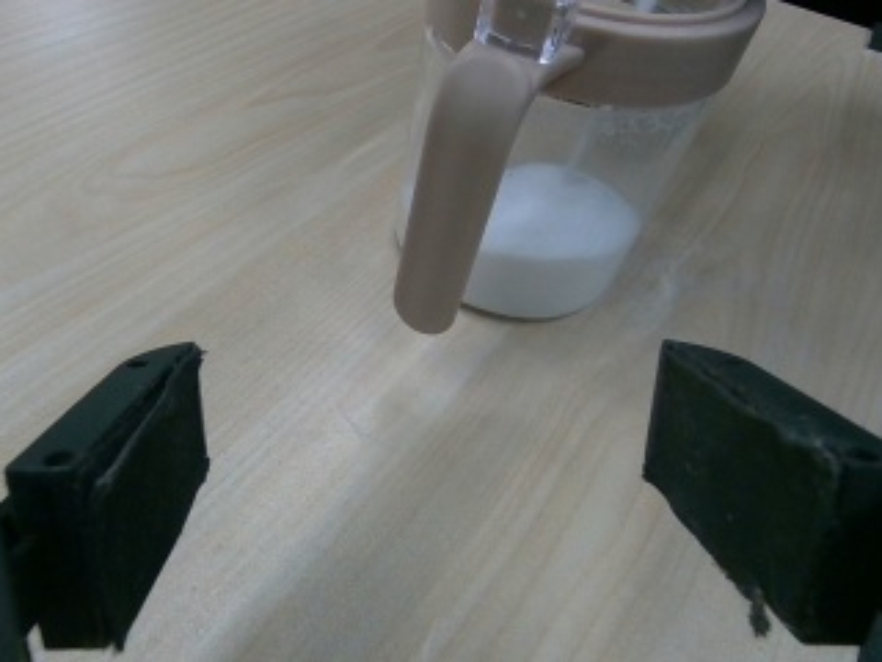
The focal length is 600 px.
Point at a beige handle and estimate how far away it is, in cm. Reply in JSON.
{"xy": [491, 84], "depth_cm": 11.3}
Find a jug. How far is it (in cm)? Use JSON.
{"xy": [569, 89], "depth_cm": 13.0}
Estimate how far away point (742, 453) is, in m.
0.076
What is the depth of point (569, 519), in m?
0.152
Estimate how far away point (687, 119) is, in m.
0.147
